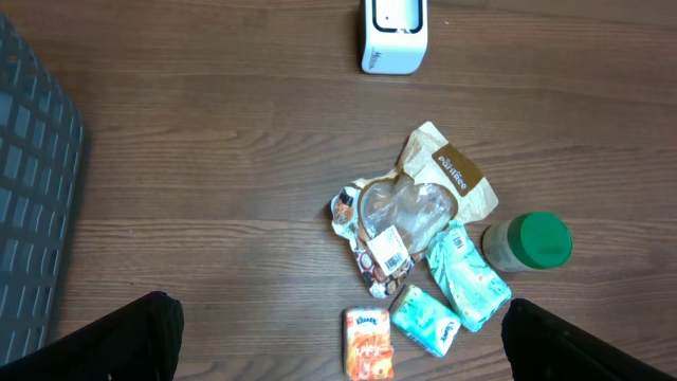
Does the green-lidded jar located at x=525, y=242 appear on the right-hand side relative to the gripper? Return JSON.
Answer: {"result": true}
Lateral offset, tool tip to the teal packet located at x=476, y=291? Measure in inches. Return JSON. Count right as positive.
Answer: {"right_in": 6.6}
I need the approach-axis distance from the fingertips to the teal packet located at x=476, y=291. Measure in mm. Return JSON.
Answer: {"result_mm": 253}
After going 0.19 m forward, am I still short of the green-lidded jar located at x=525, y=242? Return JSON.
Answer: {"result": true}
